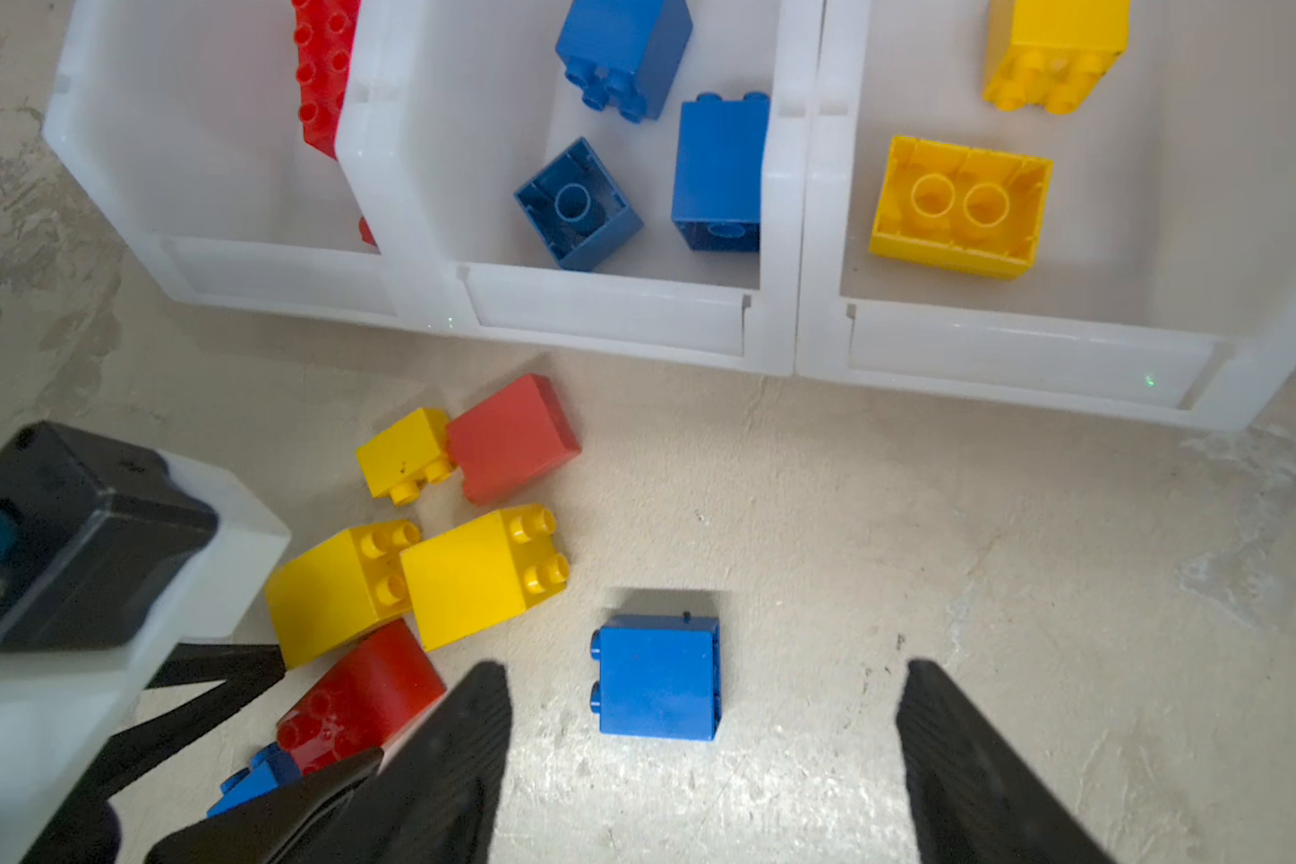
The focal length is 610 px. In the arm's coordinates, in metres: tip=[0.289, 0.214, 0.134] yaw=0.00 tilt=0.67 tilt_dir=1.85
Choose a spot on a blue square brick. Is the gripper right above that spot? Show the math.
Blue square brick: at (628, 22)
Going straight down, the gripper lands at: (772, 577)
Offset right in the image ≈ -0.040 m
Offset up in the image ≈ 0.175 m
Image right, in the arm's axes = (cos(yaw), sin(yaw)) = (cos(0.00), sin(0.00)) = (1.000, 0.000)
Image up, in the arm's axes = (-sin(yaw), cos(yaw)) = (0.000, 1.000)
Move = offset right × image right + offset up × image up = -0.040 × (1.000, 0.000) + 0.175 × (0.000, 1.000) = (-0.040, 0.175) m
Target = tip + move = (0.289, 0.214) + (-0.040, 0.175) = (0.249, 0.389) m
Distance to move = √((-0.040)² + 0.175²) = 0.180 m
Lined up (within 0.02 m)? 0.180 ≥ 0.02, so no
